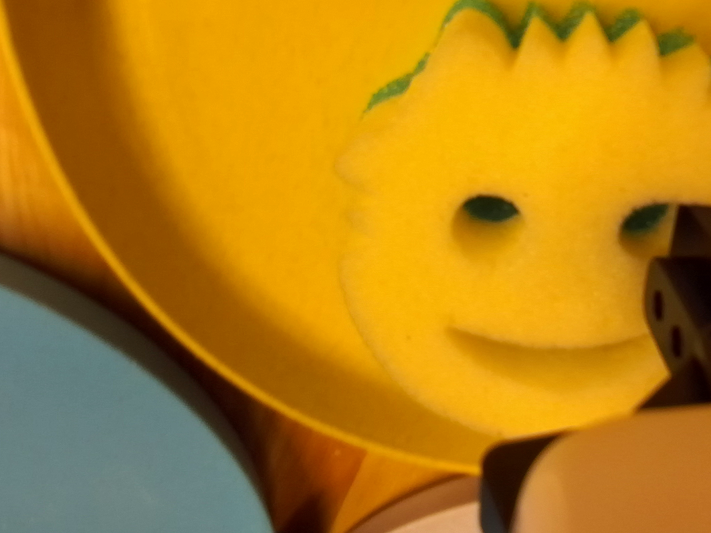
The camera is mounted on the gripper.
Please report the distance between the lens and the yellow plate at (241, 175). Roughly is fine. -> 19 cm
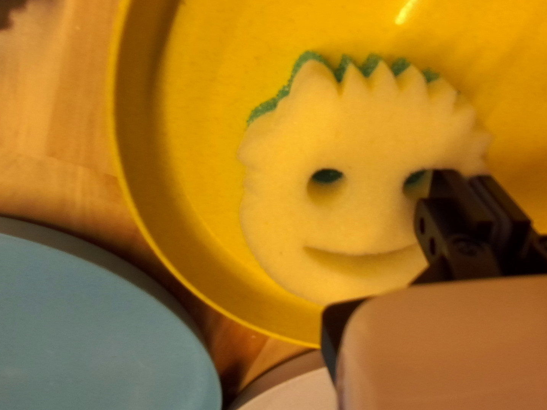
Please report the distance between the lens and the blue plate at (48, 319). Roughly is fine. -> 23 cm
